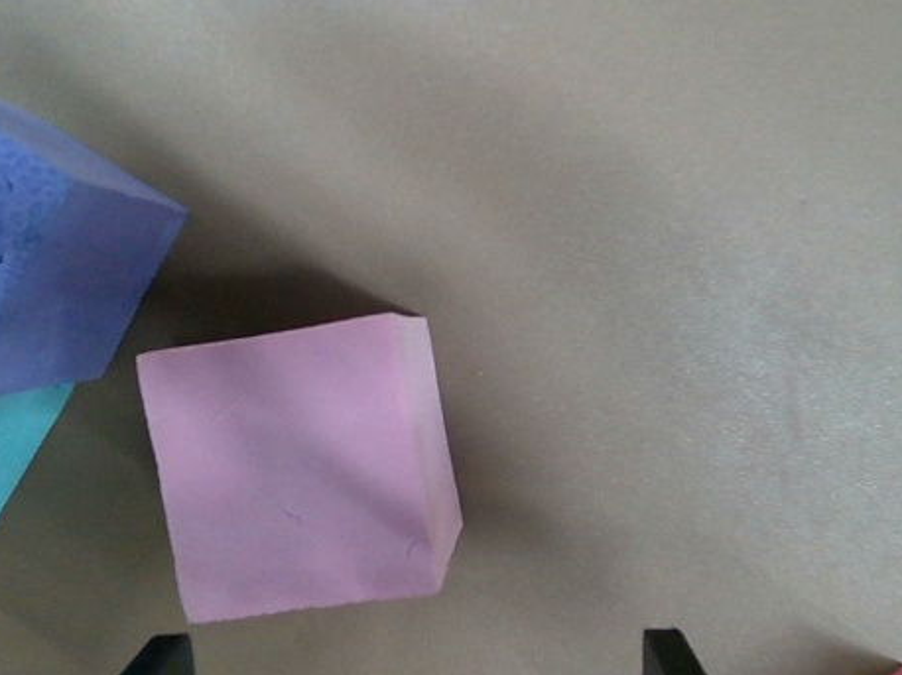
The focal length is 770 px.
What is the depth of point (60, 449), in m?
0.23
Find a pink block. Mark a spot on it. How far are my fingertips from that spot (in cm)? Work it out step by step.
Where the fingertips would meet: at (421, 642), depth ≈ 16.4 cm
Pink block: at (302, 449), depth ≈ 15.8 cm
Forward = object depth - fingertip depth = 15.8 - 16.4 = -0.6 cm
Right of the fingertips ≈ -2.4 cm
Down from the fingertips ≈ -4.2 cm
Straight-line distance = √(forward² + right² + down²) = √((-0.6)² + (-2.4)² + (-4.2)²) = 4.9 cm
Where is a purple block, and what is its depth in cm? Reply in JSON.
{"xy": [0, 252], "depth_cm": 16.2}
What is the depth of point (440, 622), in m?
0.23
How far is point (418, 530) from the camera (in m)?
0.16
